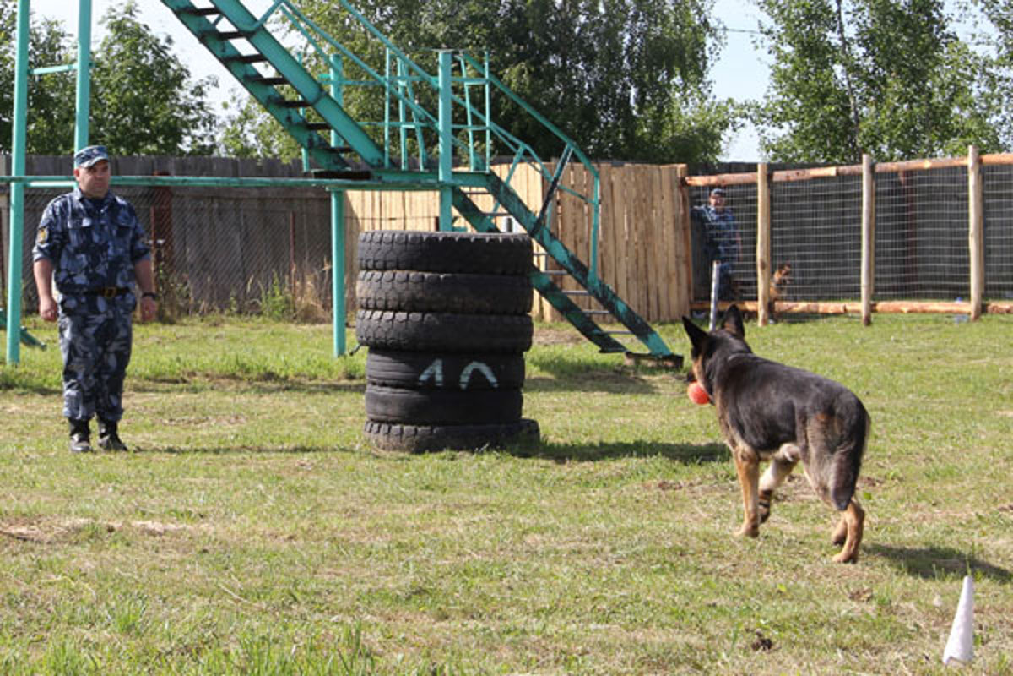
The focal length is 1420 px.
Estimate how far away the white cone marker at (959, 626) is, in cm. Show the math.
Edges: (971, 575), (956, 663)
Real span parallel to the image plane ~ 28.7 cm
Apparent span = sqrt((971 - 956)**2 + (663 - 575)**2) = 89 px
Distance = focal length * real span / apparent span = 1420 * 28.7 / 89 = 457.9 cm
